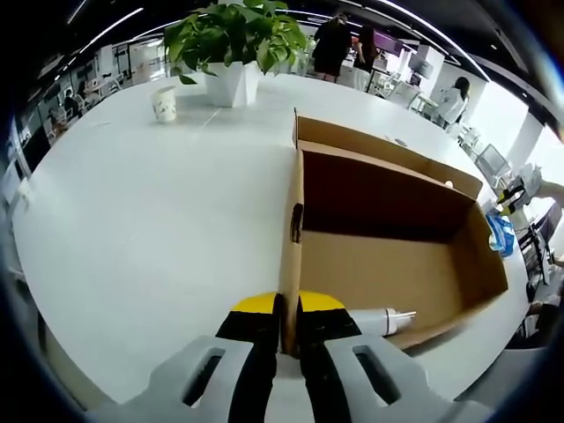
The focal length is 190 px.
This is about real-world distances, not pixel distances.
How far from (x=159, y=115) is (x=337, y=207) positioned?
44.8 centimetres

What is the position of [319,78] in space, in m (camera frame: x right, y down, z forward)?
(0.451, -1.890, 2.192)

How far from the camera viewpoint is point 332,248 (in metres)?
0.20

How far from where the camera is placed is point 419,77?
231.3 centimetres

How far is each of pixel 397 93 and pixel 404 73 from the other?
5.700 feet

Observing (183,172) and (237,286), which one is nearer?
(237,286)

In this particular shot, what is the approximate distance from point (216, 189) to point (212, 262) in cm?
10.5

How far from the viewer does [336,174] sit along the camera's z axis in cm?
16.8

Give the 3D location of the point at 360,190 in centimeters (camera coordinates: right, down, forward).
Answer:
(7.4, -1.9, 17.9)

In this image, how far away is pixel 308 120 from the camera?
0.28 m

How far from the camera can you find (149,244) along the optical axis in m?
0.17

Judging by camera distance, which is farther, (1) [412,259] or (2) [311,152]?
(1) [412,259]

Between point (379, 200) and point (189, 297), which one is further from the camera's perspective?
point (379, 200)

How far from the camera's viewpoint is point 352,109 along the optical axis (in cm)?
53.3

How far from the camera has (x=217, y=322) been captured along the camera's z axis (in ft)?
0.46

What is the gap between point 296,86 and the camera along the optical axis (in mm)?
621

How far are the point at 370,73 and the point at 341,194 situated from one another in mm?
2914

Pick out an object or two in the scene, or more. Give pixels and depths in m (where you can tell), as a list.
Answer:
- brown cardboard shoe box (388,256): 0.202 m
- white tube (382,322): 0.129 m
- potted plant (233,48)
- paper cup (165,103): 0.310 m
